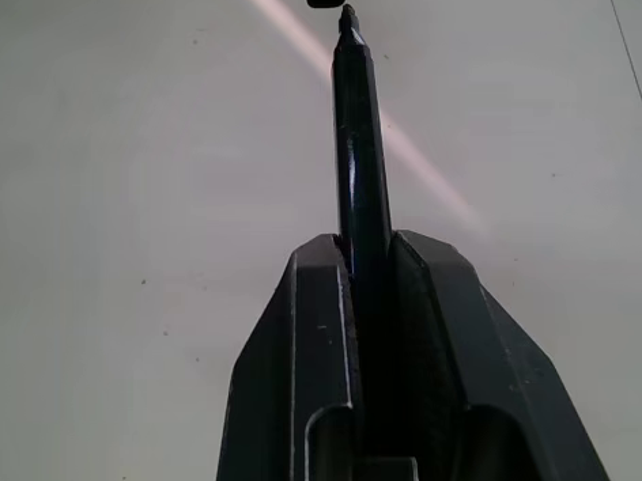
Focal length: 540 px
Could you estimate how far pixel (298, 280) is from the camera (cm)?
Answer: Estimated at 7.4 centimeters.
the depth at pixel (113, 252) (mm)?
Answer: That's 193 millimeters.
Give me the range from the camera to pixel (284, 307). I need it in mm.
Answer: I'd say 70 millimeters.
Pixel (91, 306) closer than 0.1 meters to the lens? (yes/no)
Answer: No
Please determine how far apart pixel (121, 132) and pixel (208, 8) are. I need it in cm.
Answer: My estimate is 8.3 centimeters.
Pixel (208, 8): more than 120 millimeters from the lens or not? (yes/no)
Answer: Yes
